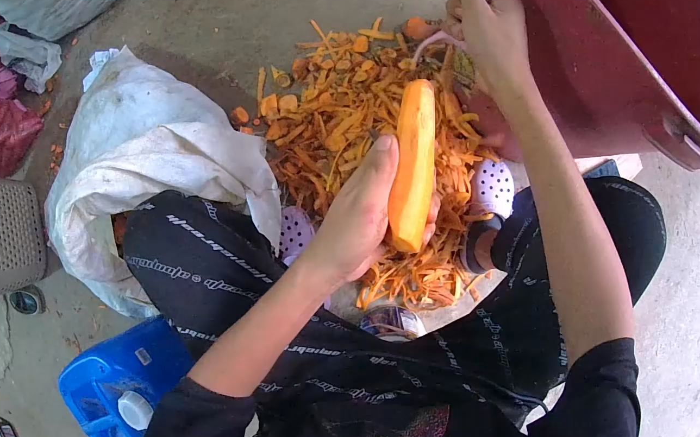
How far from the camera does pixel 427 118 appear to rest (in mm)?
238

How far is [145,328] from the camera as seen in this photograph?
1.682ft

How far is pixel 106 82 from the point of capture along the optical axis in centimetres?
63.3

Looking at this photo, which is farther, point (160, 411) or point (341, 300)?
point (341, 300)

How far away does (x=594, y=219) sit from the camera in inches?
8.33

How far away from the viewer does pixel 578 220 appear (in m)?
0.213

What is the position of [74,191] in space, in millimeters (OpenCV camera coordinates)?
(-381, -49, 349)

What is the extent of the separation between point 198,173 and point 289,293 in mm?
309

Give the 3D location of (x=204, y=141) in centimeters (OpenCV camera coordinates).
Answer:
(-22.6, -12.7, 48.3)

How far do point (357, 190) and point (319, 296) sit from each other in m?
0.093

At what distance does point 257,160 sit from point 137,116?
0.334 metres

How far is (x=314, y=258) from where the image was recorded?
256 millimetres

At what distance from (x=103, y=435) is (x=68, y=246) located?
1.320ft

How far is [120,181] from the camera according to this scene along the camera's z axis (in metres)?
0.405

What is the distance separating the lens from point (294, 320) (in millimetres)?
274

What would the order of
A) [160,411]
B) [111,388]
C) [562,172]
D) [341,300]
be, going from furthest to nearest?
[341,300] → [111,388] → [160,411] → [562,172]

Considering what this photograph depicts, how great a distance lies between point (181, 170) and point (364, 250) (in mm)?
354

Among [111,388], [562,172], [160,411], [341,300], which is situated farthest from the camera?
[341,300]

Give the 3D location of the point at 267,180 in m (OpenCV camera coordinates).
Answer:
(-0.145, -0.069, 0.581)

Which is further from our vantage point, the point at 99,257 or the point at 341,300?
the point at 341,300

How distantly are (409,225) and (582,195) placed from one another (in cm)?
14.4

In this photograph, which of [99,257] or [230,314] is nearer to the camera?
[230,314]

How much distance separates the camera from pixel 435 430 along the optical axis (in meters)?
0.247
